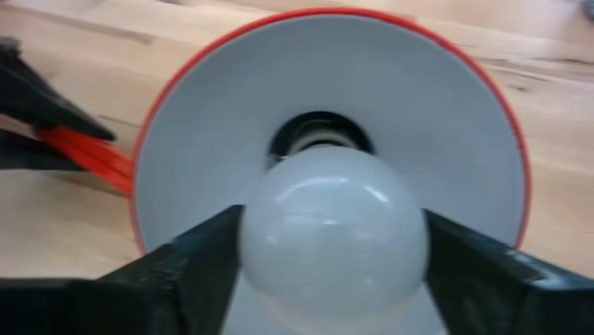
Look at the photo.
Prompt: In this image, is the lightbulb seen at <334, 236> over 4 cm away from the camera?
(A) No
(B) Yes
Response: (B)

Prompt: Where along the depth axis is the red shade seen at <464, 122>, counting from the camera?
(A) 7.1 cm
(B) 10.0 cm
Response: (B)

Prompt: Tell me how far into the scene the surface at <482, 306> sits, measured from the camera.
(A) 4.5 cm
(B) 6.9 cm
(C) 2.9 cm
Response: (B)

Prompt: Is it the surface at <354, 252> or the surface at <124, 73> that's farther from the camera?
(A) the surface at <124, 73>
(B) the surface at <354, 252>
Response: (A)

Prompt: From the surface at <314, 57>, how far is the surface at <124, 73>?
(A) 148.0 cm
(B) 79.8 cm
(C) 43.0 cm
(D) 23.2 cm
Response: (D)

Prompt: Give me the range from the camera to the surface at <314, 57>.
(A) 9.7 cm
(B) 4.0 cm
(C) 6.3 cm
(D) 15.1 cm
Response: (A)

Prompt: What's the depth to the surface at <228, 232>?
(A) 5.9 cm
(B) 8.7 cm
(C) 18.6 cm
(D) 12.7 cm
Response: (B)

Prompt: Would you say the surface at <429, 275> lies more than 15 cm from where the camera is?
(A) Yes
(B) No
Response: (B)

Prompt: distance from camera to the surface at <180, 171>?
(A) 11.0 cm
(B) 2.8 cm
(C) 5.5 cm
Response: (A)

